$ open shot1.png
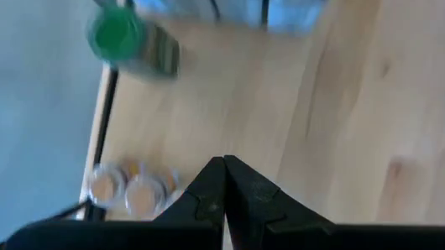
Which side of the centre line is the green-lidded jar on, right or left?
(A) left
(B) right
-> A
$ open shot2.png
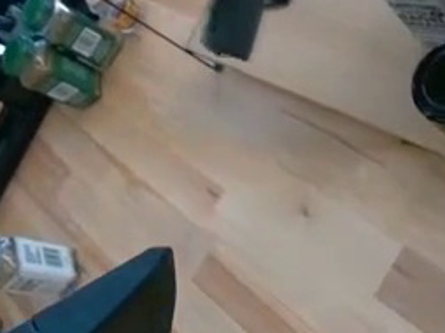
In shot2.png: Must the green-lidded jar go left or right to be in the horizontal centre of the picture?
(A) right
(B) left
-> A
